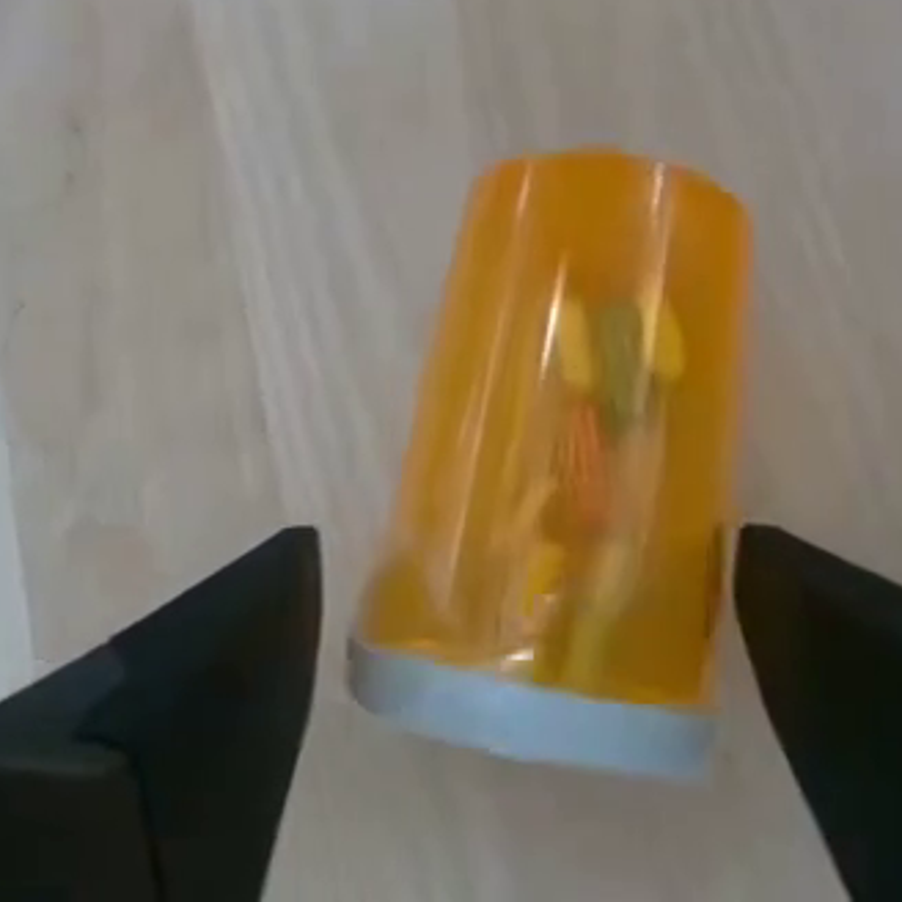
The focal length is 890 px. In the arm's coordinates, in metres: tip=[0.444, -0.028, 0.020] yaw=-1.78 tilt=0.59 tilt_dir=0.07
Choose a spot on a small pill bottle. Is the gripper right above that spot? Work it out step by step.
Small pill bottle: pixel (540, 603)
Where the gripper would land: (535, 570)
Error right in the picture: about 0.002 m
Error up in the picture: about -0.004 m
Picture right, in the arm's axes = (cos(yaw), sin(yaw)) = (cos(-1.78), sin(-1.78)) = (-0.208, -0.978)
Picture up, in the arm's axes = (-sin(yaw), cos(yaw)) = (0.978, -0.208)
Move = error right * picture right + error up * picture up = 0.002 * (-0.208, -0.978) + (-0.004) * (0.978, -0.208) = (-0.004, -0.001) m
Target = tip + move = (0.444, -0.028) + (-0.004, -0.001) = (0.440, -0.029) m
Length of the move = sqrt((-0.004)^2 + (-0.001)^2) = 0.004 m
Lined up (within 0.02 m)? 0.004 < 0.02, so yes
